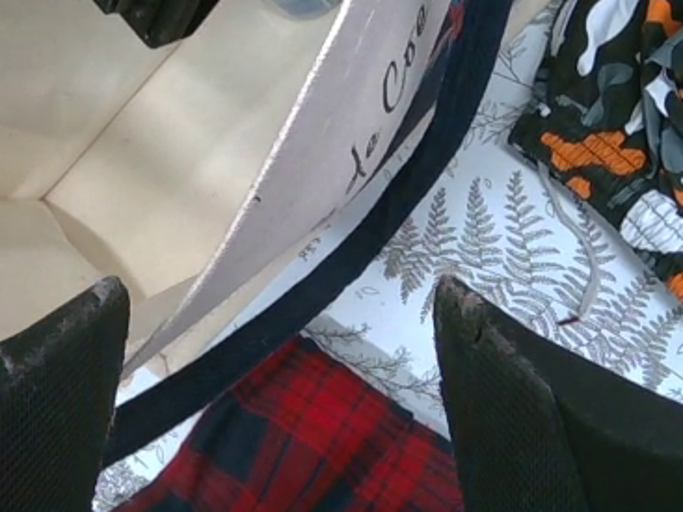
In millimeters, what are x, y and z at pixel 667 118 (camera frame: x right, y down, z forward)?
(133, -57, 304)

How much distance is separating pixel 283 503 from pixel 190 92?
223 mm

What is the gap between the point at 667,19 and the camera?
11.85 inches

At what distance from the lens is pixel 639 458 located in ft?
0.214

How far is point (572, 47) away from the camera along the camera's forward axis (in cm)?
32.2

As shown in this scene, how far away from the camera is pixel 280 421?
1.170 feet

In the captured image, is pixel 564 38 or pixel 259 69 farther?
pixel 259 69

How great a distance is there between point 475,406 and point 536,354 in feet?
0.062

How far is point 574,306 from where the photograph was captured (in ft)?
1.178

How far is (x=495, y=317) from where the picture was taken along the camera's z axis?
118 mm

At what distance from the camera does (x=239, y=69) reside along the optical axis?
398 millimetres

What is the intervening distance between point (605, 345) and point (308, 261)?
0.151 meters

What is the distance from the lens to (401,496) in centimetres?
34.0

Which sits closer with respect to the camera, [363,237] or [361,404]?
[363,237]

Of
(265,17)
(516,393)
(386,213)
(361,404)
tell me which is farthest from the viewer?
(265,17)

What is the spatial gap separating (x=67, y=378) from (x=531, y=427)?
0.064 meters

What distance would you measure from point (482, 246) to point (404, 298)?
0.047 metres

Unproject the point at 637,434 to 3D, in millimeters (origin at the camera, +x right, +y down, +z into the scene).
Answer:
(29, 17, 75)

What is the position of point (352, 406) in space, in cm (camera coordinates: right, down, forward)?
(0.5, 7.0, 34.9)

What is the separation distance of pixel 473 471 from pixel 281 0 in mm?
284

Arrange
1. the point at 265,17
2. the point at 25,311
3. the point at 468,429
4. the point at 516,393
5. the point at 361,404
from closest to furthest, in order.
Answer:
the point at 516,393 → the point at 468,429 → the point at 25,311 → the point at 361,404 → the point at 265,17

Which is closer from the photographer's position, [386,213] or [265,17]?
[386,213]

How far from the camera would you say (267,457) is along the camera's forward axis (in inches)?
14.28
